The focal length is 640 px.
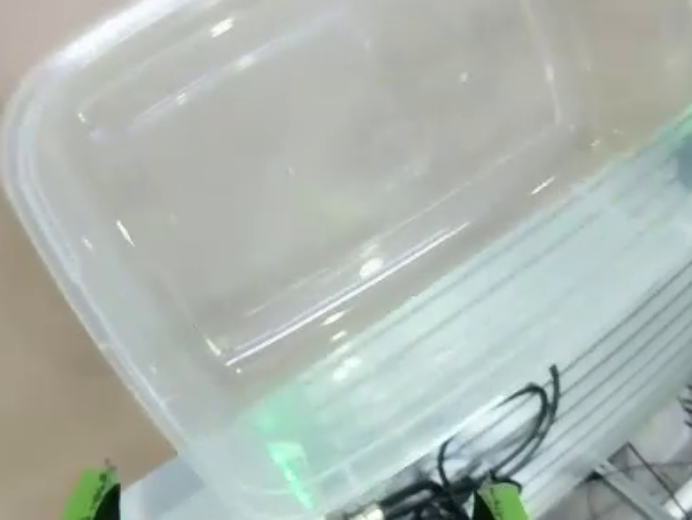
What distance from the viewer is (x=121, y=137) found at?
0.276m

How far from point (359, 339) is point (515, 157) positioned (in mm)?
144

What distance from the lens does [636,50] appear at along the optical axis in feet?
1.313

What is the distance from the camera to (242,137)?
0.302 m

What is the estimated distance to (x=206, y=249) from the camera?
30.9 centimetres

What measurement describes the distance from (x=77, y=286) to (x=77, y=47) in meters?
0.112

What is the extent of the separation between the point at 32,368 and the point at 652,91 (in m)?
0.433

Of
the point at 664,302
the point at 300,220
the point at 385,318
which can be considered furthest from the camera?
the point at 664,302

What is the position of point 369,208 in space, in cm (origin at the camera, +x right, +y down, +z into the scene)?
(1.3, -2.8, 34.4)

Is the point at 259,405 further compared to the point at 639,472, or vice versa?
the point at 639,472

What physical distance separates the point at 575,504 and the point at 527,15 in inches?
25.25

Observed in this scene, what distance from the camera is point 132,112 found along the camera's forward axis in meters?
0.275

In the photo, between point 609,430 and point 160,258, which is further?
point 609,430

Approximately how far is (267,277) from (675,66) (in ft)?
1.115

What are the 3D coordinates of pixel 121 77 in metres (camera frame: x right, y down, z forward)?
(-0.098, -0.084, 0.269)

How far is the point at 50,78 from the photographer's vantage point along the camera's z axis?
0.254 meters

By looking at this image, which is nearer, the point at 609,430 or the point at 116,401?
the point at 116,401

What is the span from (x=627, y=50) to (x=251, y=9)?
261 mm

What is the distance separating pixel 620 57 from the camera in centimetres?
39.5

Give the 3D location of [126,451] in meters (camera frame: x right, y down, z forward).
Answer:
(-0.117, 0.102, 0.321)

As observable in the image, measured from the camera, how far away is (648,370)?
2.482 ft

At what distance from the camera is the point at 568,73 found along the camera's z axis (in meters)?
0.379

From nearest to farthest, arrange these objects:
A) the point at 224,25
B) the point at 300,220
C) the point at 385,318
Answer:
the point at 224,25 → the point at 300,220 → the point at 385,318
